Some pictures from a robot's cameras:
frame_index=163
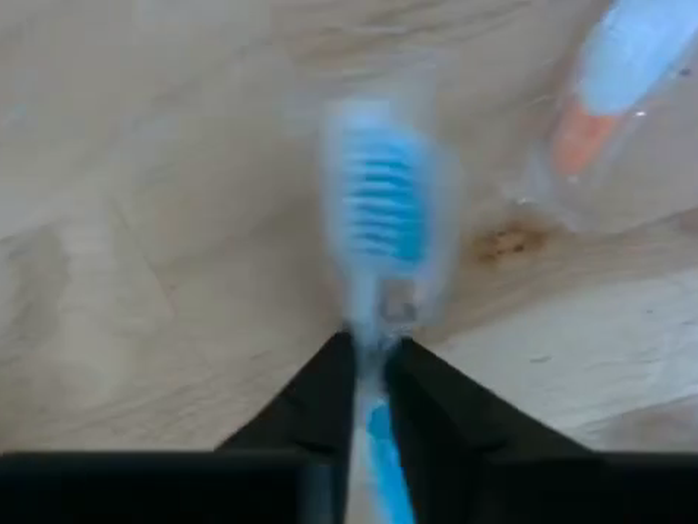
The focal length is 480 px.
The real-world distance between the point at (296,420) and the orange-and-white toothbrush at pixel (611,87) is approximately 2.9 inches.
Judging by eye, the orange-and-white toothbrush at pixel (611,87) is 3.2 inches from the camera.
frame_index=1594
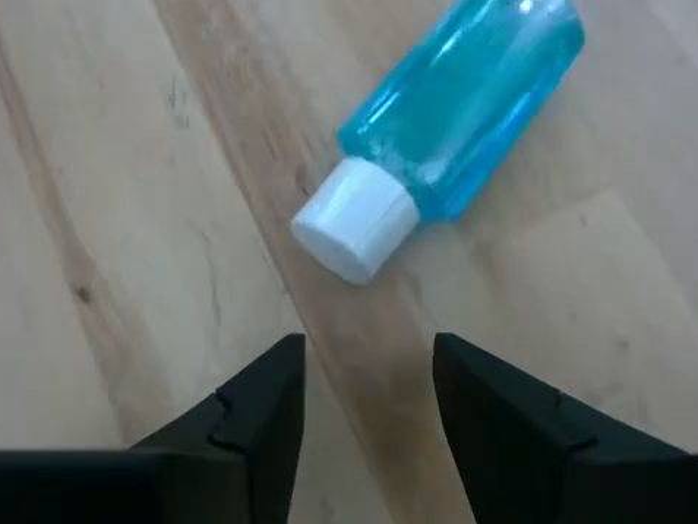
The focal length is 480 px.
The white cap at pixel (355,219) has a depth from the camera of 3.9 inches.
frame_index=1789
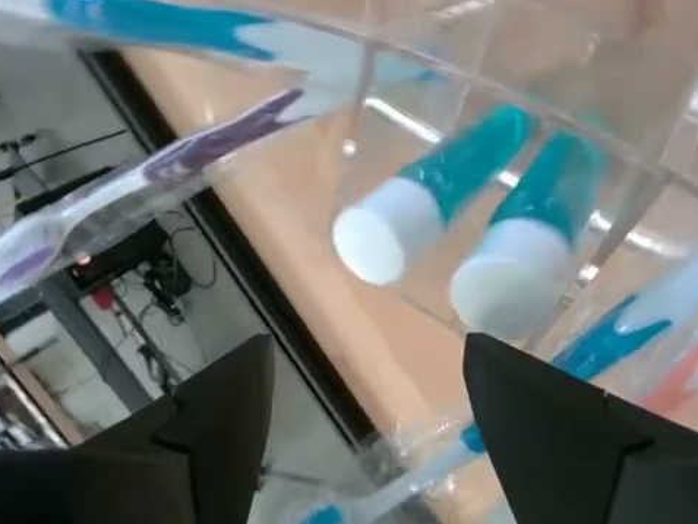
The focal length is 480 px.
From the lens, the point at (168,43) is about 4.8 inches away.
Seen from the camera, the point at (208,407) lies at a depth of 2.7 inches.
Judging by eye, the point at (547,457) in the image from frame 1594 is 2.4 inches from the camera.
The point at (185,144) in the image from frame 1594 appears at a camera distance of 4.8 inches.
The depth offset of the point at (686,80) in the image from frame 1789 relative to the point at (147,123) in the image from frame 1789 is -6.3 inches.
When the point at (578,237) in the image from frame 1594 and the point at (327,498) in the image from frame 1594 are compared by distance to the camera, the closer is the point at (327,498) in the image from frame 1594.
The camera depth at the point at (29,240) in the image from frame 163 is 3.7 inches.
